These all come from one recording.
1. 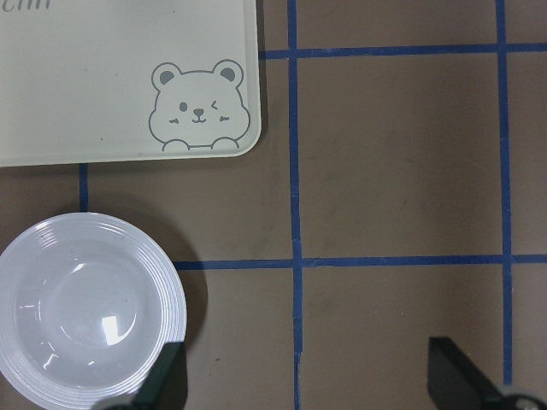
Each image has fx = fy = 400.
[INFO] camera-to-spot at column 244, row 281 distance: 45.6 cm
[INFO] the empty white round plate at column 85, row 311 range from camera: 45.4 cm
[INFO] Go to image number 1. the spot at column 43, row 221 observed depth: 42.7 cm
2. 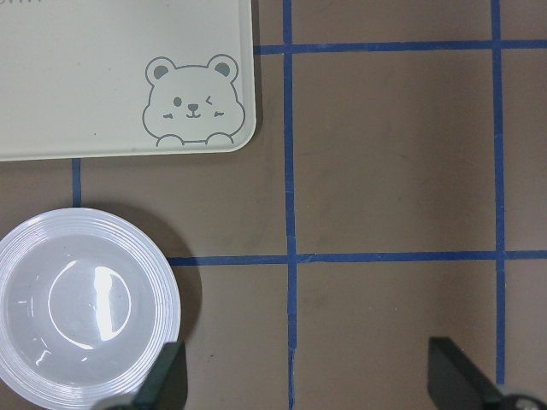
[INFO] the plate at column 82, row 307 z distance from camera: 45.1 cm
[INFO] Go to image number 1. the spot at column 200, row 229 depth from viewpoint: 45.6 cm
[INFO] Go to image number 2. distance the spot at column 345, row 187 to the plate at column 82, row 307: 32.9 cm
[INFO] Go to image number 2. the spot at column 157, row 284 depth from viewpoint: 42.8 cm
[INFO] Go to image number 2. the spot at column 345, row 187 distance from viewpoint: 45.1 cm
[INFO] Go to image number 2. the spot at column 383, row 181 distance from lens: 45.1 cm
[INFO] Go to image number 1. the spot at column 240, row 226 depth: 45.5 cm
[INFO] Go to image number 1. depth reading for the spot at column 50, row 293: 45.0 cm
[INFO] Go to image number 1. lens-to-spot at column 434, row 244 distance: 45.0 cm
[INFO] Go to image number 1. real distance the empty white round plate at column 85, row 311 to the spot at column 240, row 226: 20.1 cm
